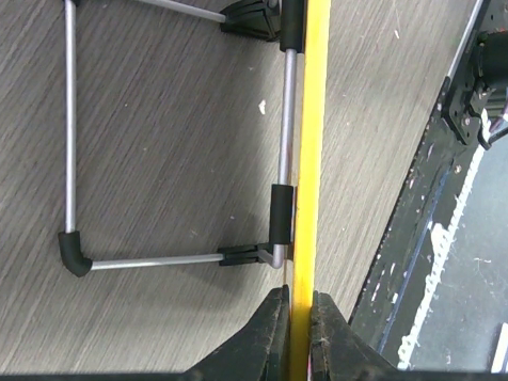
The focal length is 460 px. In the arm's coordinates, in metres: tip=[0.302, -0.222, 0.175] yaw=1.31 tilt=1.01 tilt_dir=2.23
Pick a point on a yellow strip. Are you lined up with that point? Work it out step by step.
Yellow strip: at (299, 326)
Spot straight below the gripper: (101, 248)
Error right in the image ≈ -0.015 m (measured in the arm's xy plane; from this camera angle, the point appears right of the landing spot)
Error up in the image ≈ -0.001 m
Image right, in the arm's axes = (cos(yaw), sin(yaw)) = (cos(1.31), sin(1.31)) = (0.258, 0.966)
Image up, in the arm's axes = (-sin(yaw), cos(yaw)) = (-0.966, 0.258)
Move = error right × image right + error up × image up = -0.015 × (0.258, 0.966) + (-0.001) × (-0.966, 0.258) = (-0.003, -0.015) m
Target = tip + move = (0.302, -0.222) + (-0.003, -0.015) = (0.299, -0.237) m
Length of the move = √((-0.003)² + (-0.015)²) = 0.015 m
Lined up (within 0.02 m)? 0.015 < 0.02, so yes
